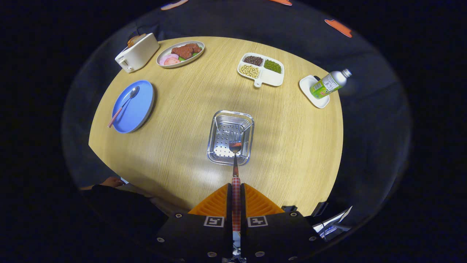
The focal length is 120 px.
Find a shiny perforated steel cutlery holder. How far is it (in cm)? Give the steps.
Position in the image: (230, 137)
Edges: (209, 135), (252, 141)
Span in the image = sqrt((252 - 209)**2 + (141 - 135)**2) = 43 px
True span ~ 10.5 cm
Depth = focal length * true span / span in the image = 120 * 10.5 / 43 = 29.3 cm
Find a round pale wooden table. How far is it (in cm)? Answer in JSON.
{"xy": [292, 146], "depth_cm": 30.9}
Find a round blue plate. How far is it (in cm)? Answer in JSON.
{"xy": [140, 109], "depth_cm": 27.4}
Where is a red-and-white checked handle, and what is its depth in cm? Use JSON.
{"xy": [236, 195], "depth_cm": 11.9}
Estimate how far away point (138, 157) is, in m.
0.258
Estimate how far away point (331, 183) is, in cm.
30.9
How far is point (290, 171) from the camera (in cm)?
29.7
